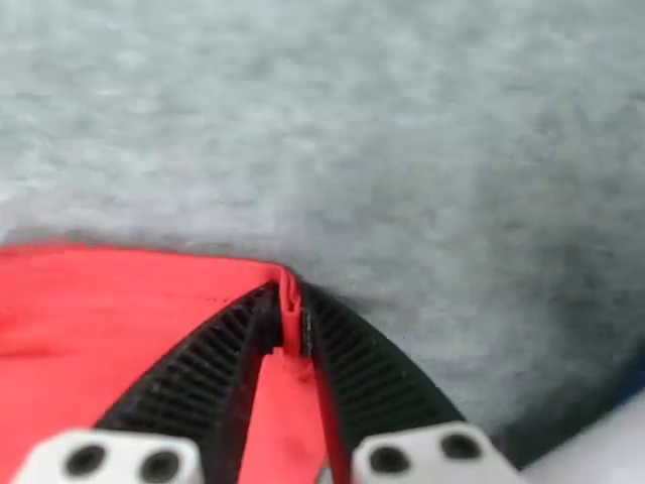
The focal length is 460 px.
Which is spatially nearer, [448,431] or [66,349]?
[448,431]

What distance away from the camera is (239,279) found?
0.379ft

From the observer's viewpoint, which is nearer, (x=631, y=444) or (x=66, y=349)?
(x=631, y=444)

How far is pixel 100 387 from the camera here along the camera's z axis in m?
0.126

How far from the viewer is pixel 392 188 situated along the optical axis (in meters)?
0.107

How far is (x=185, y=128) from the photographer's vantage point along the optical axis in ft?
0.342

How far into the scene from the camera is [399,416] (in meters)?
0.085

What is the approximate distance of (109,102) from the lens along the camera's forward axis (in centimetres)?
10.3

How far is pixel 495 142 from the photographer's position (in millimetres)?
102

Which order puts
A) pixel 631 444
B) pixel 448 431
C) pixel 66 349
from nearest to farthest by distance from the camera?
pixel 448 431 → pixel 631 444 → pixel 66 349

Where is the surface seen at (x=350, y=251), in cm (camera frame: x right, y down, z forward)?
(0.8, 0.4, 11.4)

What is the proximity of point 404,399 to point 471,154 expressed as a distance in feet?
0.180

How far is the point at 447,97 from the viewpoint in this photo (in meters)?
0.099

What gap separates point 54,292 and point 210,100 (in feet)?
0.208

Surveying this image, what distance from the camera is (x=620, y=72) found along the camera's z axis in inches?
3.74

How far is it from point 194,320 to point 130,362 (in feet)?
0.072

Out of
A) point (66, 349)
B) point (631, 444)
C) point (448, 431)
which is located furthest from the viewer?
point (66, 349)

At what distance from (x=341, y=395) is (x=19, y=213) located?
0.090 m

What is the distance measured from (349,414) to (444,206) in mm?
52

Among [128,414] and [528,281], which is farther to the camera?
[528,281]

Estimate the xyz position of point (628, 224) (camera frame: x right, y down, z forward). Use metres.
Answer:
(0.073, -0.003, 0.108)

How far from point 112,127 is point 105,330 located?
0.171ft

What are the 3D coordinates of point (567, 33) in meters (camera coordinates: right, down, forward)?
(0.051, -0.041, 0.093)
